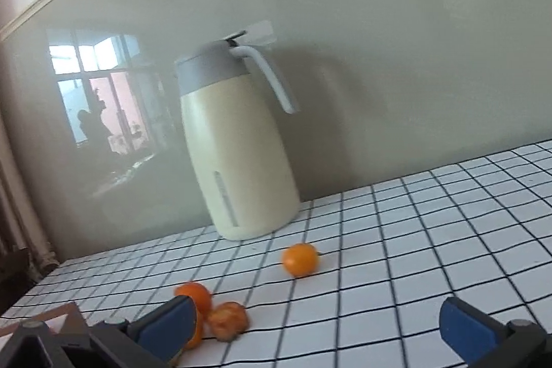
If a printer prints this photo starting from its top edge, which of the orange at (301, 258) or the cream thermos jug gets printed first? the cream thermos jug
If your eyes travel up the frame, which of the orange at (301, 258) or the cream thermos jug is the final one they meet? the cream thermos jug
